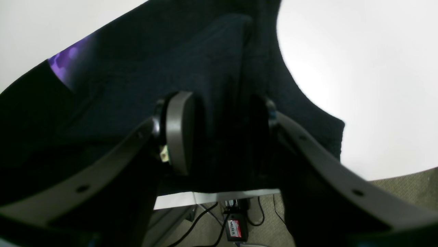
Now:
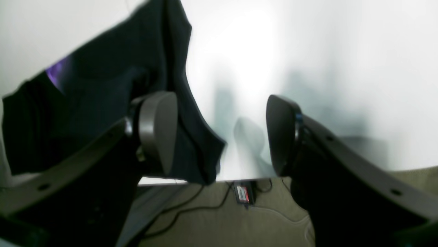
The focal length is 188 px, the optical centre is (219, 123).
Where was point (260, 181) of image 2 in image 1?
[251, 212]
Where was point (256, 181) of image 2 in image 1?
[247, 212]
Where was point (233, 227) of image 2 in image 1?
out of view
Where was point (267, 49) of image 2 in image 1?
[320, 31]
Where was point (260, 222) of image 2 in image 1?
out of view
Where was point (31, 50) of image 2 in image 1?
[4, 42]
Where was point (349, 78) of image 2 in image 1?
[416, 62]
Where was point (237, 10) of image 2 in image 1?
out of view
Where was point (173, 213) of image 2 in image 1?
out of view
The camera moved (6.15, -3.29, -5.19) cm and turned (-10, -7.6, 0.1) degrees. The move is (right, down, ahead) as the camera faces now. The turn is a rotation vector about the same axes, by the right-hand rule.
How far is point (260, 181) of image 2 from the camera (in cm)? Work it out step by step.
Match in image 1: (251, 212)
Lens distortion: small
Without the rotation = (251, 212) rotated by (10, 7.6, -0.1) degrees = (275, 176)
Disparity in x = 275 - 260 = 15 px
Pixels from centre = 275 - 219 = 56 px
Depth = (focal length * move right - pixels from centre * move ahead) / disparity = (188 * 6.15 - 56 * (-5.19)) / 15 = (1156.2 - (-290.64)) / 15 = 1446.84 / 15 = 96.5 cm
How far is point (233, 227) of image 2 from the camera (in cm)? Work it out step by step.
Match in image 1: out of view, so can't triangulate
Depth by eye: about 108.5 cm
